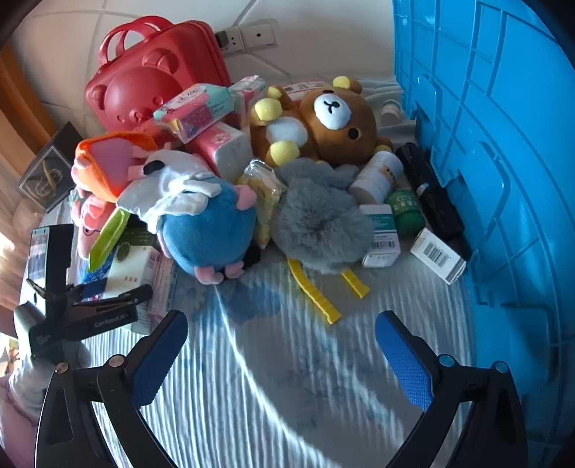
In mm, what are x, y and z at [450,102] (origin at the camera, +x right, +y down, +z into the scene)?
(144, -117, 137)

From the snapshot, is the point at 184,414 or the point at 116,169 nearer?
the point at 184,414

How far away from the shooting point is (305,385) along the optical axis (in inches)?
7.12

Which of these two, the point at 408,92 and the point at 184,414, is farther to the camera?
the point at 408,92

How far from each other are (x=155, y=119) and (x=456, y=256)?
0.375m

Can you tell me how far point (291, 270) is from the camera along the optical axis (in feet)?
0.735

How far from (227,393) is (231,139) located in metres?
0.266

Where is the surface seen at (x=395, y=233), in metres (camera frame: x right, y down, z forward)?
(0.105, -0.001, 0.204)

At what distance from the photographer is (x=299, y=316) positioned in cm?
21.1

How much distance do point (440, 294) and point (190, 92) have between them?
14.92 inches

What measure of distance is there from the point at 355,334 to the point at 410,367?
0.138 meters

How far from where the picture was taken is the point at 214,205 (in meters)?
0.190

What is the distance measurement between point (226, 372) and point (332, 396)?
0.348 ft

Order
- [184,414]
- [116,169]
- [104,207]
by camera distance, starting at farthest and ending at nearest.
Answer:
1. [104,207]
2. [116,169]
3. [184,414]

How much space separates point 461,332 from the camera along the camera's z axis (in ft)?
0.567

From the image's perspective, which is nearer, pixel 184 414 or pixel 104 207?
pixel 184 414

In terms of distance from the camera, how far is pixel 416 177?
25.2 cm

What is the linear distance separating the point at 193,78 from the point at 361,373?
1.450ft

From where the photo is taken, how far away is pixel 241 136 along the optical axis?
23.9 centimetres

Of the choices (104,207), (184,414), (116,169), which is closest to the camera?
(184,414)

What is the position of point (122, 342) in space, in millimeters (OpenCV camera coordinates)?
(-205, 132, 204)

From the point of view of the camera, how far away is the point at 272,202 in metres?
0.199

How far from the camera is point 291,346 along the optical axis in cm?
19.7
